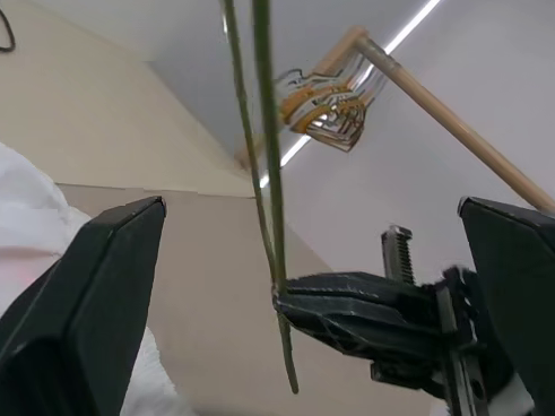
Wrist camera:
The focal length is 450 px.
Input: Where along the depth axis is pixel [81, 202], counting from the camera? Answer in centimeters.
Output: Around 37.6cm.
Input: Which is farther away in this picture, pixel [159, 329] or pixel [408, 313]?
Output: Pixel [159, 329].
Input: What's the camera's distance to pixel [380, 65]? Answer in centimeters.
Output: Around 76.1cm.
Input: Can you tell if pixel [384, 364] is more than 40cm away from the camera?
Output: No.
